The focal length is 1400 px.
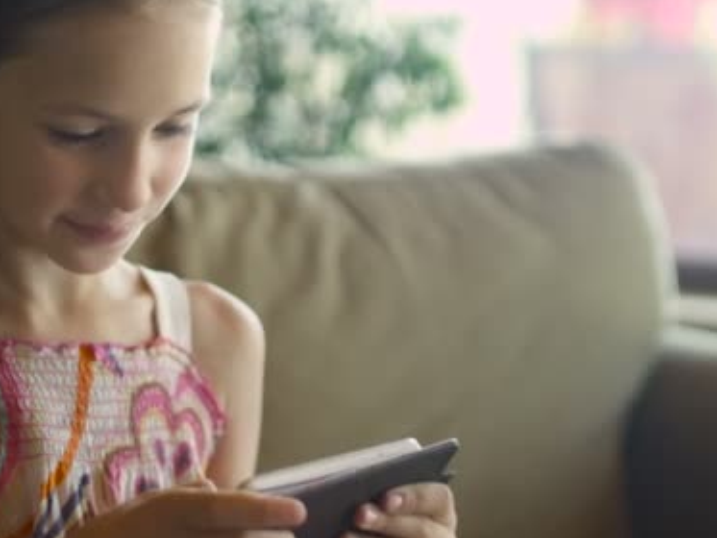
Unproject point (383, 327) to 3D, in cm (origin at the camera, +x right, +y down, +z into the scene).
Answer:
(3, 6, 155)

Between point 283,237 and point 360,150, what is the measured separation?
3.09 feet

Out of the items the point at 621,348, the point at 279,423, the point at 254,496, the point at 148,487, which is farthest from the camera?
the point at 621,348

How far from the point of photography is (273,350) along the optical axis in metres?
1.47

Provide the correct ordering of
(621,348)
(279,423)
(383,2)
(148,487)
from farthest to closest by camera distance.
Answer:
(383,2), (621,348), (279,423), (148,487)

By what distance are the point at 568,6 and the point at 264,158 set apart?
0.72m

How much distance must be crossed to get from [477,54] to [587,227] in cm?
115

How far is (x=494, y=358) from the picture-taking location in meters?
1.62

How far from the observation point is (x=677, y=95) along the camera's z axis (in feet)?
8.69

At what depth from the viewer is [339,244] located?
1.59m

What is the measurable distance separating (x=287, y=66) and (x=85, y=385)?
1313mm

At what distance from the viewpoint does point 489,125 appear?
287 centimetres

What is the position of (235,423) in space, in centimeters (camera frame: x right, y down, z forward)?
(-11, 14, 126)

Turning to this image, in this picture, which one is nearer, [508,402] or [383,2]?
[508,402]

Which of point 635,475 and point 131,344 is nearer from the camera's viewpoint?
point 131,344

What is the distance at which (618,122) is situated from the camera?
2.74 m

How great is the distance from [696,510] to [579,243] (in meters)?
0.35

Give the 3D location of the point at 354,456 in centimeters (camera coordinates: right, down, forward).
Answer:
(0, 13, 96)

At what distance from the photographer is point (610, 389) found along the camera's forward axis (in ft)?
5.58

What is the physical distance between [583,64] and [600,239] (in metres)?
1.07

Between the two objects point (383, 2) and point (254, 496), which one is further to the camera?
point (383, 2)

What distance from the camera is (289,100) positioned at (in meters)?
2.41

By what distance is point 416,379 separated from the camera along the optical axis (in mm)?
1558
